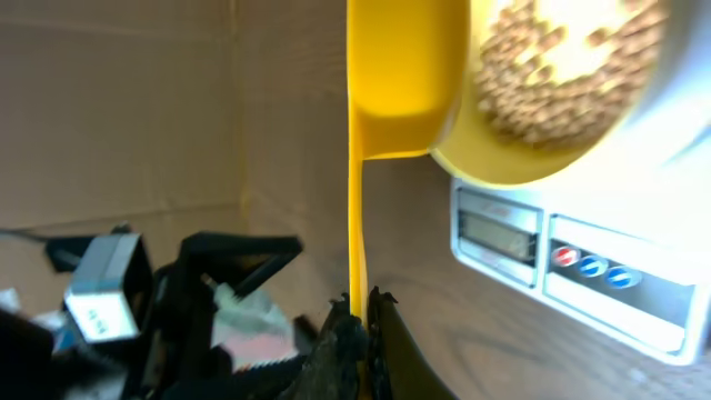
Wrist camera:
(1) Which is nearer in depth, pixel (258, 209) or pixel (198, 306)?
Solution: pixel (198, 306)
(2) Which is nearer in depth, the beige cardboard-like wall at pixel (122, 111) or pixel (173, 359)?
Solution: pixel (173, 359)
(3) Which is nearer in depth, pixel (541, 276) or pixel (566, 131)?
Solution: pixel (566, 131)
(4) Which is nearer in depth, pixel (201, 95) or pixel (531, 173)?
Solution: pixel (531, 173)
